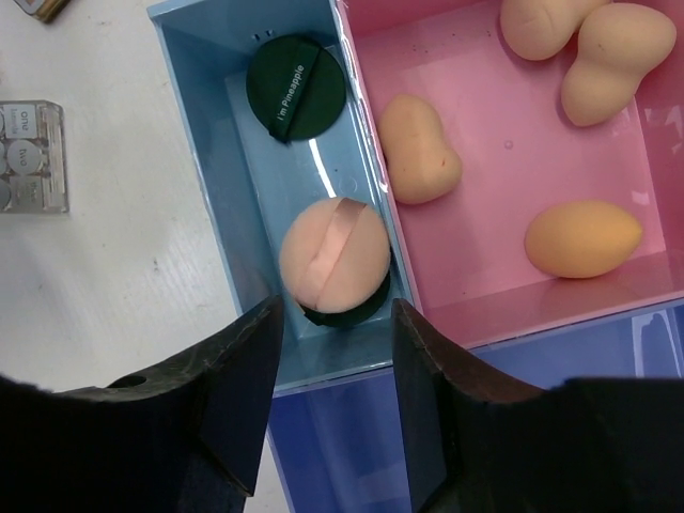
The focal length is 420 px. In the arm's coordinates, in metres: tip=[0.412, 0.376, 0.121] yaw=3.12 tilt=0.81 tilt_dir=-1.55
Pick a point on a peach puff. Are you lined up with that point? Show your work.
Peach puff: pixel (332, 255)
Spot straight below the gripper: (344, 286)
Error right in the image ≈ -0.005 m
Error up in the image ≈ 0.014 m
Image right, in the arm's axes = (cos(yaw), sin(yaw)) = (cos(3.12), sin(3.12)) = (-1.000, 0.022)
Image up, in the arm's axes = (-sin(yaw), cos(yaw)) = (-0.022, -1.000)
Move = error right * image right + error up * image up = -0.005 * (-1.000, 0.022) + 0.014 * (-0.022, -1.000) = (0.005, -0.014) m
Target = tip + move = (0.412, 0.376) + (0.005, -0.014) = (0.417, 0.362) m
Distance to move = sqrt(0.005^2 + (-0.014)^2) = 0.015 m
Lined up (within 0.02 m)? 0.015 < 0.02, so yes
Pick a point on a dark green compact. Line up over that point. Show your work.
Dark green compact: pixel (296, 86)
Spot straight below the gripper: (344, 286)
Error right in the image ≈ -0.025 m
Error up in the image ≈ 0.100 m
Image right, in the arm's axes = (cos(yaw), sin(yaw)) = (cos(3.12), sin(3.12)) = (-1.000, 0.022)
Image up, in the arm's axes = (-sin(yaw), cos(yaw)) = (-0.022, -1.000)
Move = error right * image right + error up * image up = -0.025 * (-1.000, 0.022) + 0.100 * (-0.022, -1.000) = (0.023, -0.101) m
Target = tip + move = (0.412, 0.376) + (0.023, -0.101) = (0.435, 0.275) m
Distance to move = sqrt(0.023^2 + (-0.101)^2) = 0.104 m
Lined up to begin with (within 0.02 m)? 0.104 >= 0.02, so no
